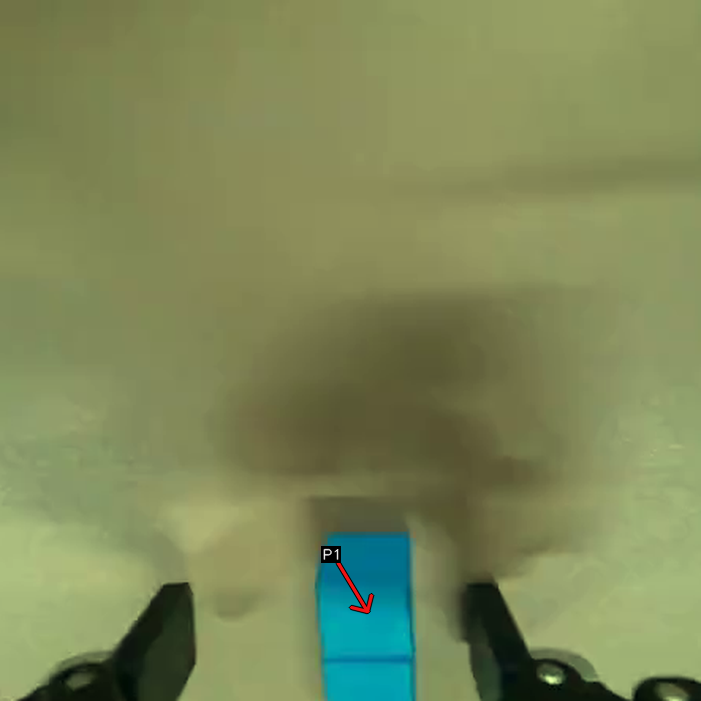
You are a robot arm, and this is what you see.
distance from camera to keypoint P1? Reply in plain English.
Along the camera's viewing axis, keypoint P1 is 12.0 centimetres out.
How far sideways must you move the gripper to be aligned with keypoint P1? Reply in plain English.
In the left-right direction, keypoint P1 is displaced from the claw by 0.9 centimetres right.
